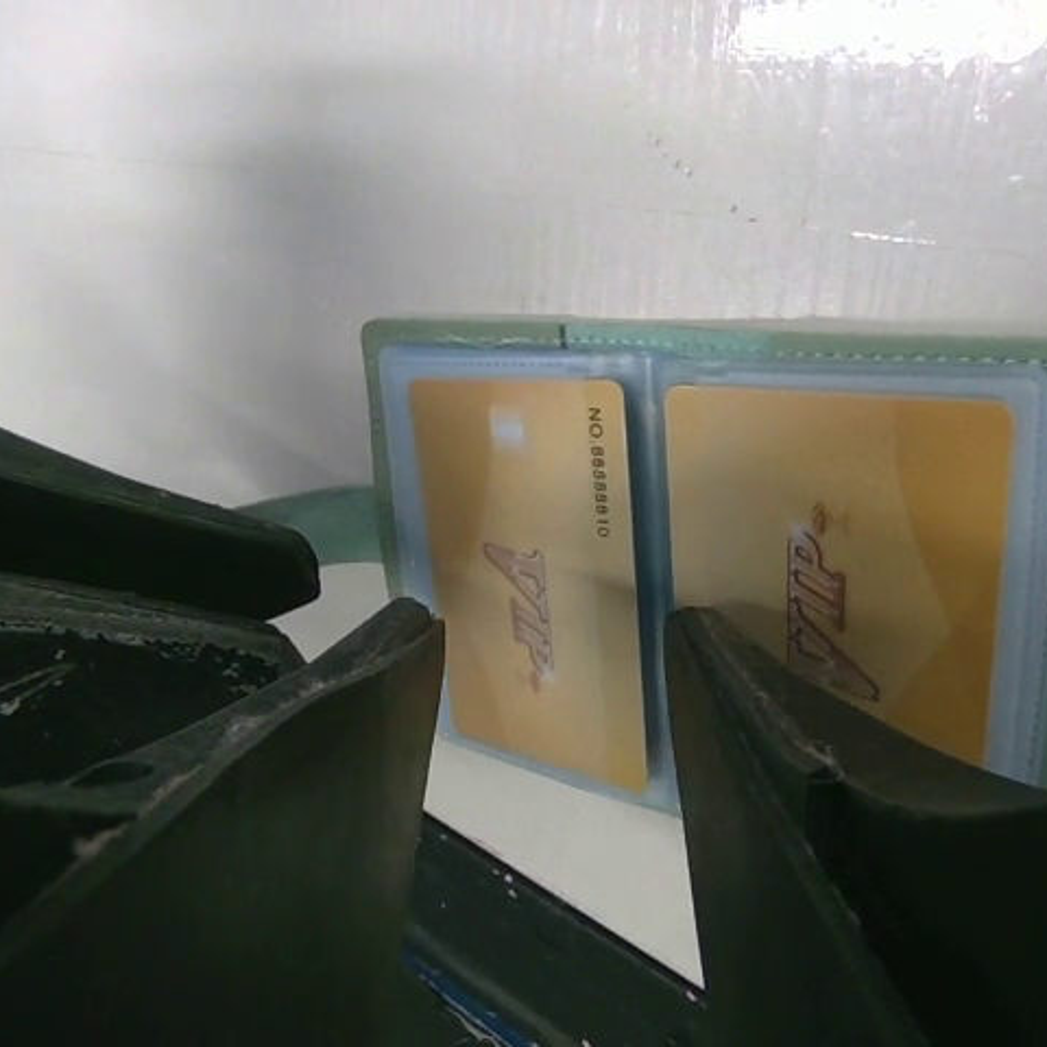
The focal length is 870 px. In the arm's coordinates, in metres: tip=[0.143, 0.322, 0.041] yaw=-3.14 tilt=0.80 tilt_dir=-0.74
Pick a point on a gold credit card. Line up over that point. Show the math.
Gold credit card: at (524, 459)
Where the gripper would land: (632, 578)
Offset right in the image ≈ -0.026 m
Offset up in the image ≈ 0.019 m
Image right, in the arm's axes = (cos(yaw), sin(yaw)) = (cos(-3.14), sin(-3.14)) = (-1.000, -0.002)
Image up, in the arm's axes = (-sin(yaw), cos(yaw)) = (0.002, -1.000)
Move = offset right × image right + offset up × image up = -0.026 × (-1.000, -0.002) + 0.019 × (0.002, -1.000) = (0.026, -0.019) m
New position = tip + move = (0.143, 0.322) + (0.026, -0.019) = (0.169, 0.303) m
Distance to move = √(0.026² + (-0.019)²) = 0.032 m
Lined up before the move (within 0.02 m)? 0.032 ≥ 0.02, so no
